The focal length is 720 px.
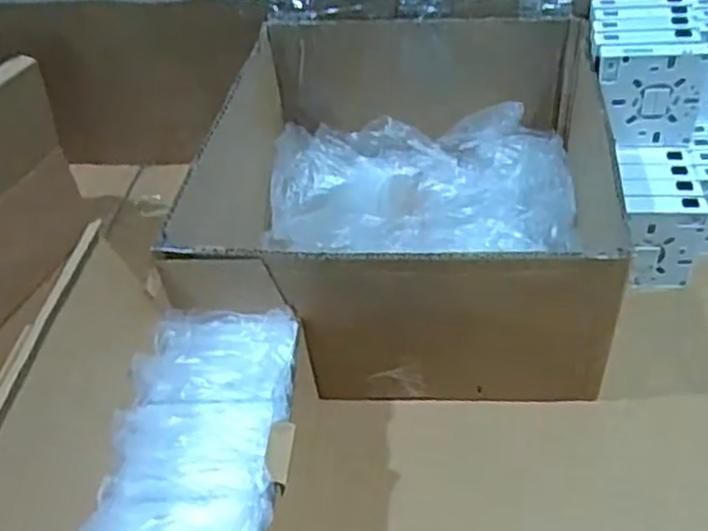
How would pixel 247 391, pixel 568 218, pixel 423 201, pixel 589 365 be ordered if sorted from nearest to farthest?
pixel 247 391 → pixel 589 365 → pixel 568 218 → pixel 423 201

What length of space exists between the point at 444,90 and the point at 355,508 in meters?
0.418

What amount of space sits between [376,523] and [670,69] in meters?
0.420

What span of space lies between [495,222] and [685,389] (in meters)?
0.216

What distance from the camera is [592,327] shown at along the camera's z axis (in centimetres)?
48.6

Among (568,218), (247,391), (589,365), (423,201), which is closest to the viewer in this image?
(247,391)

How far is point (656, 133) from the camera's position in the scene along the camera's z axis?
61.0cm

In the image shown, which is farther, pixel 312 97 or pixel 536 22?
pixel 312 97

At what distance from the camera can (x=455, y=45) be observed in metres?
0.684

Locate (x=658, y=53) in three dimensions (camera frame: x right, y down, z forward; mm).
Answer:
(245, -170, 563)

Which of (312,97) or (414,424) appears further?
(312,97)

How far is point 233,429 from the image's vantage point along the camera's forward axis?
426 millimetres

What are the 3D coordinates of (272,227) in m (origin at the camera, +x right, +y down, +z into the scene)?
(-0.075, -0.036, 0.689)

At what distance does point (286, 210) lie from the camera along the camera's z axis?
0.701 meters

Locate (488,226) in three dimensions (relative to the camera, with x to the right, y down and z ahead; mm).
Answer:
(122, -35, 641)

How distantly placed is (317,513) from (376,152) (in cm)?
39.5

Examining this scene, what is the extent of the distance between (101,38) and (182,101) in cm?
9.7

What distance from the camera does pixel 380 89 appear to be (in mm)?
722

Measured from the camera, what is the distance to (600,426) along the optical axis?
514mm

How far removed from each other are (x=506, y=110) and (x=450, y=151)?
0.234 ft

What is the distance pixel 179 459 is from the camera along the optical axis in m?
0.419

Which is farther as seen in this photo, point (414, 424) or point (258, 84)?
point (258, 84)

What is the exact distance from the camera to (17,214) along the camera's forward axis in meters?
0.643
